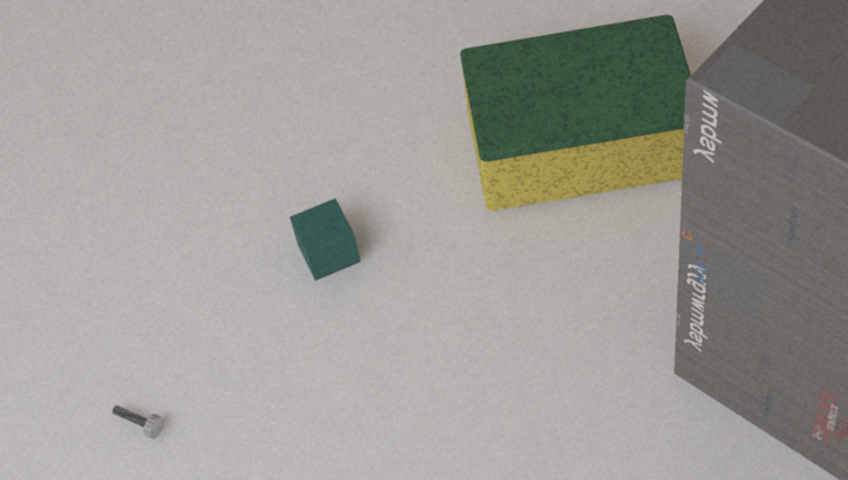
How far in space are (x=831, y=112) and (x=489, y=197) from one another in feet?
0.73

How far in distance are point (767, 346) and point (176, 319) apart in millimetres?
247

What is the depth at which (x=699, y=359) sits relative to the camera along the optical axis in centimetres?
59.9

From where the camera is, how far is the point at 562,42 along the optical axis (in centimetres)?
67.5

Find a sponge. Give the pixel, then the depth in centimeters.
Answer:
[577,111], 65.2 centimeters

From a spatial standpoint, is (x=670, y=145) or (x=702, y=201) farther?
(x=670, y=145)

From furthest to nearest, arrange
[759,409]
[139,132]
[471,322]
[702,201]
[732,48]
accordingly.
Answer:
1. [139,132]
2. [471,322]
3. [759,409]
4. [702,201]
5. [732,48]

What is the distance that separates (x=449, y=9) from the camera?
29.49 inches

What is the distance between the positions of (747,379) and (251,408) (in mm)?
195

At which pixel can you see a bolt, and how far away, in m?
(148, 424), 0.624 m

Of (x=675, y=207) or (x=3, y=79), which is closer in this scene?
(x=675, y=207)

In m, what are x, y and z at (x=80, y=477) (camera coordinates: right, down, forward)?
(-0.135, 0.093, 0.624)

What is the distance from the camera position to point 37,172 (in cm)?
71.8

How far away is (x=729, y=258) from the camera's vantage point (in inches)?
21.04

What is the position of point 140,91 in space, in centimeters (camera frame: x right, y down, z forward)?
(-13.2, -6.9, 74.0)

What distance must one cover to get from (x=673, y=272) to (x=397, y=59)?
0.17 metres

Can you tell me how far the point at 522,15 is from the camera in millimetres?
742

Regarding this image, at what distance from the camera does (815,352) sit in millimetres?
538

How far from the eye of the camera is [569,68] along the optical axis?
2.185ft
